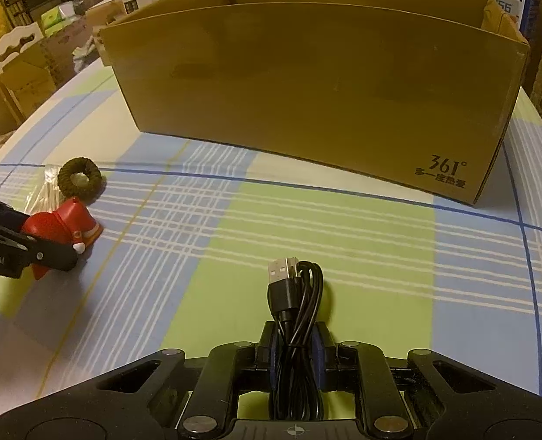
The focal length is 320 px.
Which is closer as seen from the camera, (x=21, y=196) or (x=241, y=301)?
(x=241, y=301)

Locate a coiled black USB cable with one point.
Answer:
[296,299]

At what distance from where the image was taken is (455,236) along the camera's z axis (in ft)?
0.635

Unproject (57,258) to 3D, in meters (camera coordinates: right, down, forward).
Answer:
(-0.152, 0.023, 0.195)

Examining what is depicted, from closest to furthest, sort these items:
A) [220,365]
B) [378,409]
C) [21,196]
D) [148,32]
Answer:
[378,409] < [220,365] < [148,32] < [21,196]

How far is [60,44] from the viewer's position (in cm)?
90.2

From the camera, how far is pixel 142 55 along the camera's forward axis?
240mm

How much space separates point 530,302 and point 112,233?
0.303 m

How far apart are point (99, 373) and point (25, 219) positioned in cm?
14.9

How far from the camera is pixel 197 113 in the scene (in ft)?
0.886

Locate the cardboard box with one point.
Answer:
[318, 82]

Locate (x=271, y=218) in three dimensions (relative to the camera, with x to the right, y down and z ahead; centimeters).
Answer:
(0.0, -0.1, 22.4)

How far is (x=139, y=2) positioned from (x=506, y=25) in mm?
530

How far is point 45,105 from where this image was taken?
47.8cm

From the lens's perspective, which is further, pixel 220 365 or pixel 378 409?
pixel 220 365

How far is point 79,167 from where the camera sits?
0.889 ft

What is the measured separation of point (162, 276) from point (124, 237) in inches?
2.15

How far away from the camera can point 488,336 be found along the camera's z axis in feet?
0.477

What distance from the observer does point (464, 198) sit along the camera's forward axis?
205 millimetres
